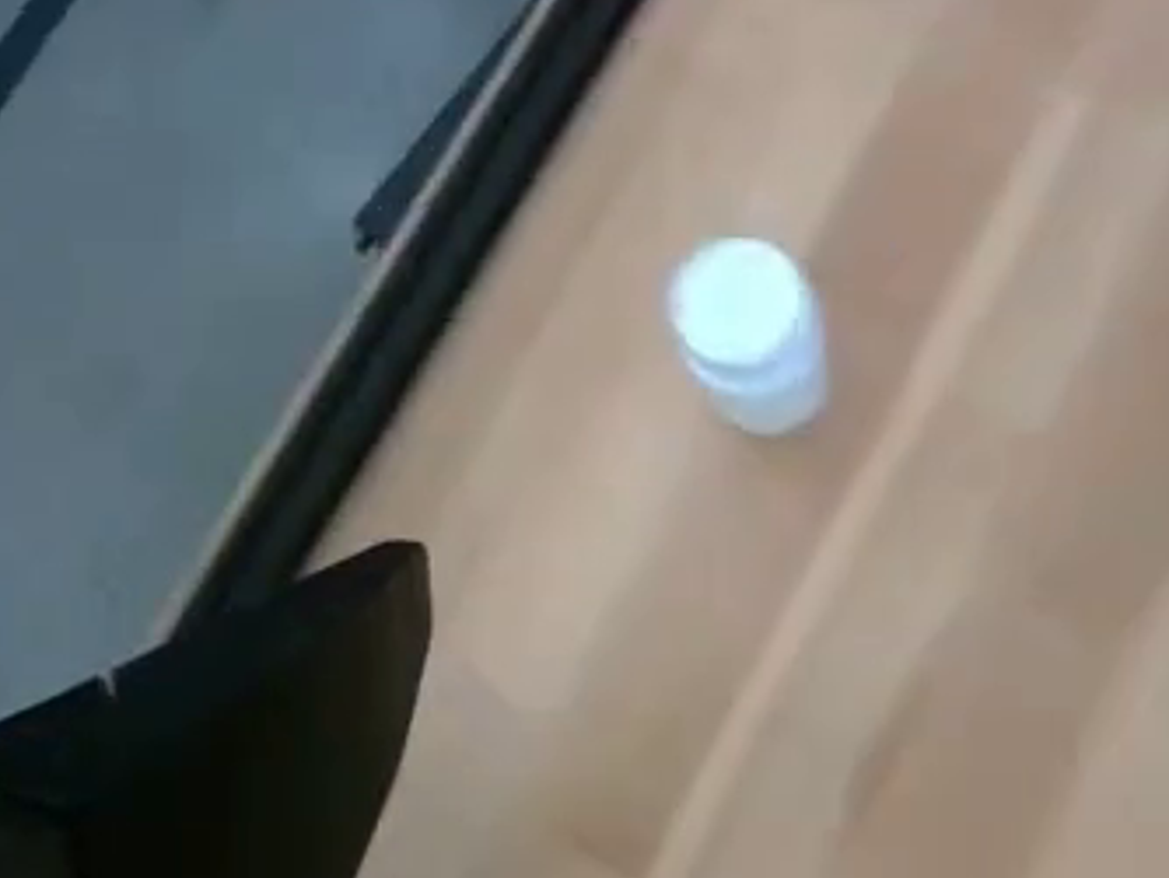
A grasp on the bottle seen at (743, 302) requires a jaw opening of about 3.7 centimeters.
